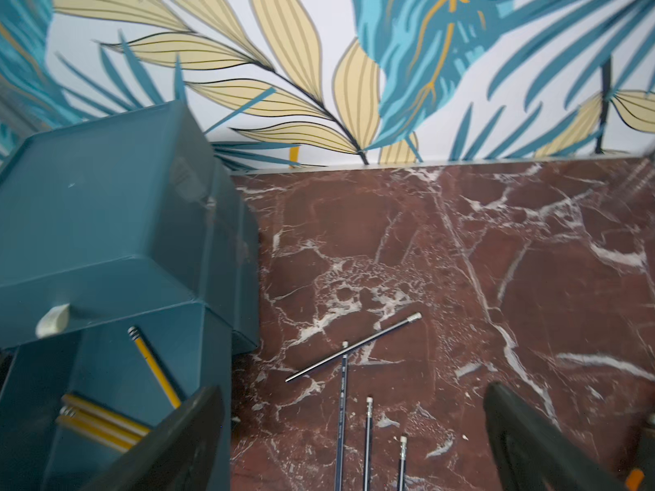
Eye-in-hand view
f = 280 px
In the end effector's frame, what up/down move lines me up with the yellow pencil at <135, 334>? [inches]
5.5 inches down
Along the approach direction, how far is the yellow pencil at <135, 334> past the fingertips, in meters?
roughly 0.171 meters
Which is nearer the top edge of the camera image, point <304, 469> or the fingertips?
the fingertips
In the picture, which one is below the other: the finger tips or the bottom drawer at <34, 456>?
the bottom drawer at <34, 456>
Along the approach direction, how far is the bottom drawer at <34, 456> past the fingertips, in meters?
roughly 0.081 meters
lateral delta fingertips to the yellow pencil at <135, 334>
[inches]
9.7 inches to the left
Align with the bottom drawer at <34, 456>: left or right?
left
